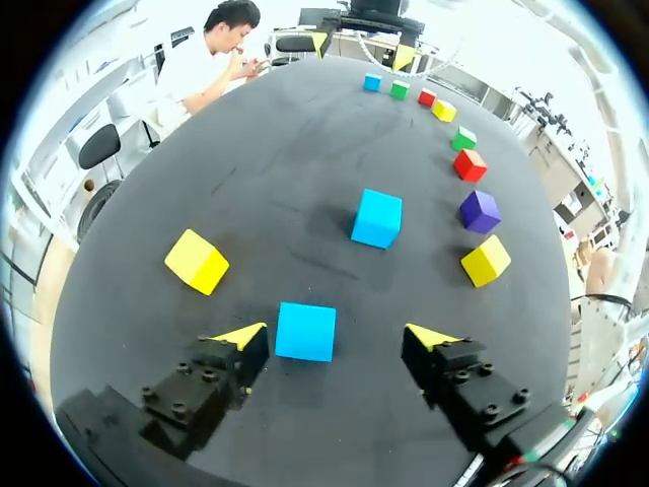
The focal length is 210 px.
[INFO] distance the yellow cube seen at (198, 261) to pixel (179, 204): 4 in
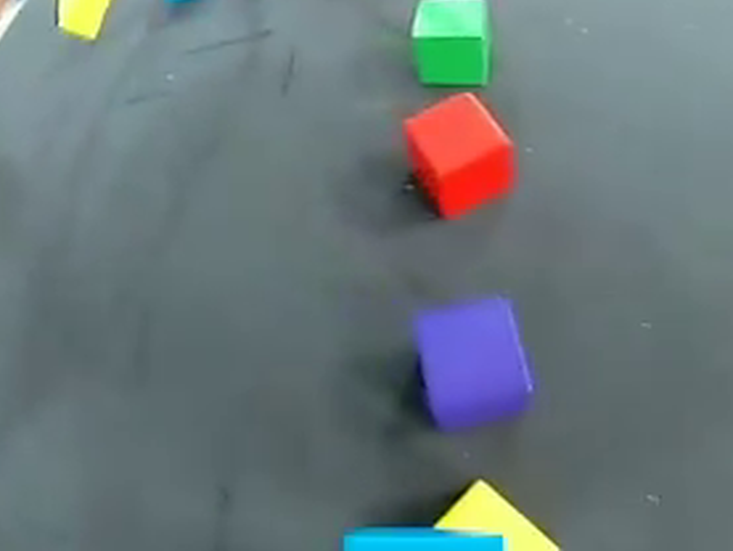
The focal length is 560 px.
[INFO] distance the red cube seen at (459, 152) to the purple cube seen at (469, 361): 3 in
